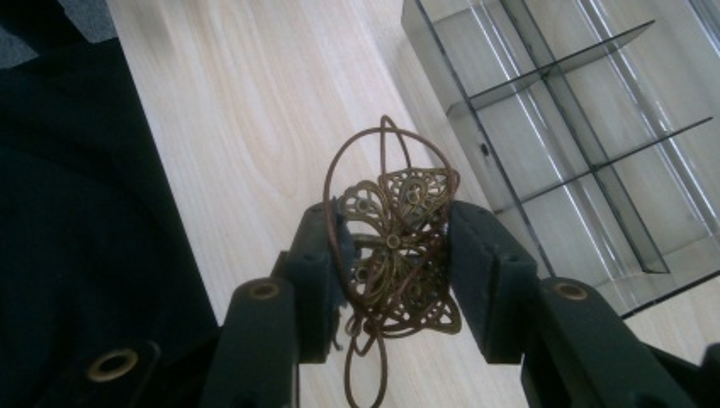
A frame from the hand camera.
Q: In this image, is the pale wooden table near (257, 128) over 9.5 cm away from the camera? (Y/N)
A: Y
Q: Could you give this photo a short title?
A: Gripper holding filigree ornament
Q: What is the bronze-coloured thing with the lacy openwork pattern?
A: It looks like a decorative metal filigree ornament with brown cord loops, perhaps a hair accessory.
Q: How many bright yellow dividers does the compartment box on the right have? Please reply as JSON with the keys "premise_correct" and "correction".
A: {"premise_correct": false, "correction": "The dividers are see-through and greyish, not bright yellow."}
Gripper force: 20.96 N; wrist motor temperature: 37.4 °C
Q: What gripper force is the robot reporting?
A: The reported gripper force is 20.96 N.
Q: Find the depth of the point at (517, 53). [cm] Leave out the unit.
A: 21.9
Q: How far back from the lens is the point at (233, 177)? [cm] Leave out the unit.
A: 21.1
